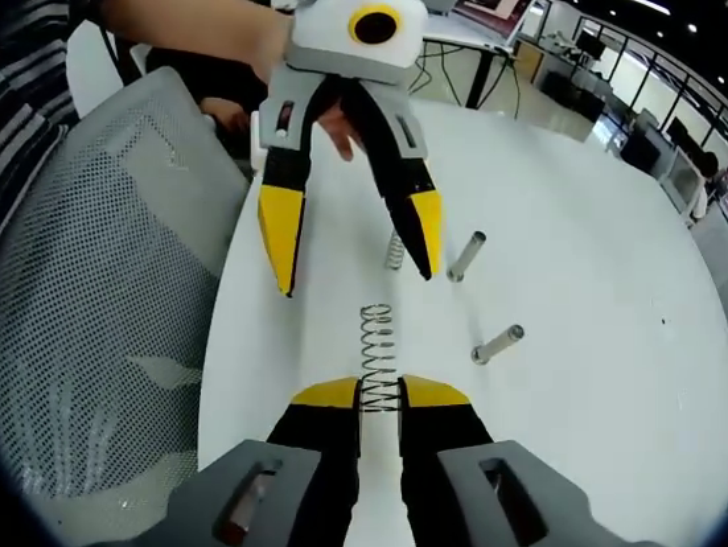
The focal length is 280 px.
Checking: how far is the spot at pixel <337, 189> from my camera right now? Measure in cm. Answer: about 30 centimetres
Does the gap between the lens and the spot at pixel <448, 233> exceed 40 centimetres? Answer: no
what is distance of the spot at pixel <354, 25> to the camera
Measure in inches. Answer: about 4 inches
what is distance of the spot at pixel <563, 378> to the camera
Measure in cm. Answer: about 20 centimetres
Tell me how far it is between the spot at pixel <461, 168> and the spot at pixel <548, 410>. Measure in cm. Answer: about 31 centimetres
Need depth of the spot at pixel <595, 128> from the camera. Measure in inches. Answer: about 113 inches
